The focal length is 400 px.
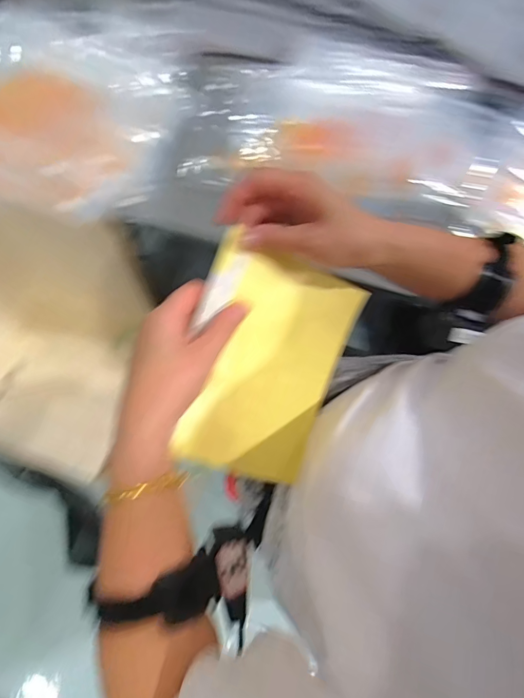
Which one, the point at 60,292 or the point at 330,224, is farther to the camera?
the point at 60,292

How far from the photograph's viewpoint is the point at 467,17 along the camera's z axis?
24.75 inches

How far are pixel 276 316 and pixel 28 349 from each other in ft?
2.423

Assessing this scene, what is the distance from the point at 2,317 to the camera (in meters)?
0.822

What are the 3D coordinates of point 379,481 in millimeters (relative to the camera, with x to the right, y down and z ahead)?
(67, 75, 228)

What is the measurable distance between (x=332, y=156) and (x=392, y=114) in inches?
5.84

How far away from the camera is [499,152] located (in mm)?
595

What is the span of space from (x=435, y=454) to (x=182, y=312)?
20.7 centimetres

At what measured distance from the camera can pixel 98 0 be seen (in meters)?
0.682

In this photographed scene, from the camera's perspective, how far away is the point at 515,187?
0.582 m

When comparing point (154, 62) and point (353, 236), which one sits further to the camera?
point (154, 62)

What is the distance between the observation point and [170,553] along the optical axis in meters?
0.286

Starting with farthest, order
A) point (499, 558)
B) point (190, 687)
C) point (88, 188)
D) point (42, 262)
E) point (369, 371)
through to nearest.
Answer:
point (42, 262)
point (88, 188)
point (369, 371)
point (190, 687)
point (499, 558)

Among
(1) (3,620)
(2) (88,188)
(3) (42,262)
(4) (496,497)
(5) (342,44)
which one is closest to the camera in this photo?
(4) (496,497)

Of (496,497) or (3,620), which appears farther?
(3,620)

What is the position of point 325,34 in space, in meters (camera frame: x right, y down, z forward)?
(0.102, -0.501, 0.634)

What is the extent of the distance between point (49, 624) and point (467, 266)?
1.174m

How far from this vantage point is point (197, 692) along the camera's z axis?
0.244 m

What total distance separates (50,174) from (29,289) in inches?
13.80

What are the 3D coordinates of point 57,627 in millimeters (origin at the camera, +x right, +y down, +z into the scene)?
(-491, 669, 957)

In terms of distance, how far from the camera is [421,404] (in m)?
0.281

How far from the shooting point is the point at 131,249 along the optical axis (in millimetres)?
607

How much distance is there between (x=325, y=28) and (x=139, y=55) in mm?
295
